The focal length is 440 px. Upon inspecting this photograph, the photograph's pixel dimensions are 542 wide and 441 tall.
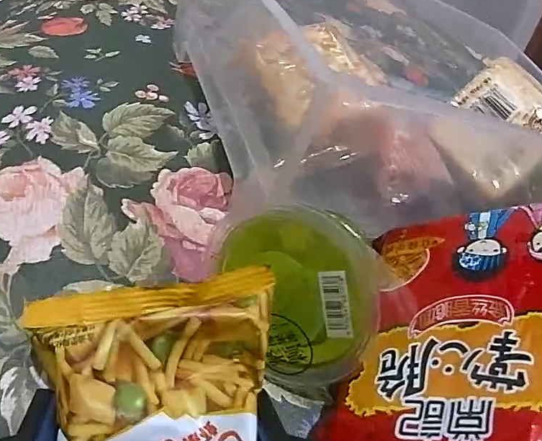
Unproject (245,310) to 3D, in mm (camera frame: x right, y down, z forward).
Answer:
(-6, 21, 101)

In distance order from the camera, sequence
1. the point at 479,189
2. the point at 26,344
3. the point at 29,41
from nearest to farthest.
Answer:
the point at 26,344
the point at 479,189
the point at 29,41

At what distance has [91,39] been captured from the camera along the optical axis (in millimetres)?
233

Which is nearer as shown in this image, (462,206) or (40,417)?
(40,417)

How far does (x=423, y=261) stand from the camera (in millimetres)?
145

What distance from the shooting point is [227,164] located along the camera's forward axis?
19.1 cm

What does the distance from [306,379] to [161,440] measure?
54 mm

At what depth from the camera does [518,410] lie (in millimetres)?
86

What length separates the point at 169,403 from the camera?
0.091 meters

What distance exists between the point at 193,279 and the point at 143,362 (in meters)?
0.060

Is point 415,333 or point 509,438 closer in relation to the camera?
point 509,438

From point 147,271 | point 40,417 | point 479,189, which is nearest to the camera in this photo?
point 40,417

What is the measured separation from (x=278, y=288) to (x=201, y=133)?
102 mm

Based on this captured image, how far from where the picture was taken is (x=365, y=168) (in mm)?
142

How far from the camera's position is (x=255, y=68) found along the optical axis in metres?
0.146

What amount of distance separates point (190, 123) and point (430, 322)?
138 mm

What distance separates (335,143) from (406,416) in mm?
77

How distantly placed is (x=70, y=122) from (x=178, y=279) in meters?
0.089

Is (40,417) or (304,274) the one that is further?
(304,274)

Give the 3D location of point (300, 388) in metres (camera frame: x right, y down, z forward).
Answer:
(0.011, 0.051, 0.131)

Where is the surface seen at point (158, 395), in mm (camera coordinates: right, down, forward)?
(-24, 39, 91)

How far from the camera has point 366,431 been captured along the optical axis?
4.19 inches

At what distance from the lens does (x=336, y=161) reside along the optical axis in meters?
0.135
